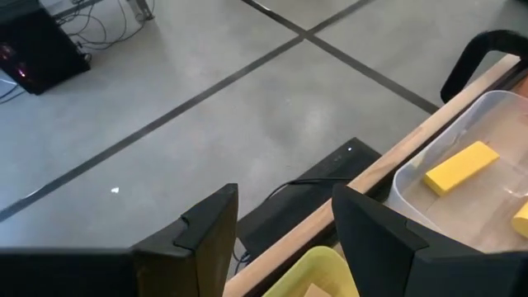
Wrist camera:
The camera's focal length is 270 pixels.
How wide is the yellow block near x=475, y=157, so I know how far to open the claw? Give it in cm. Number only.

3.0

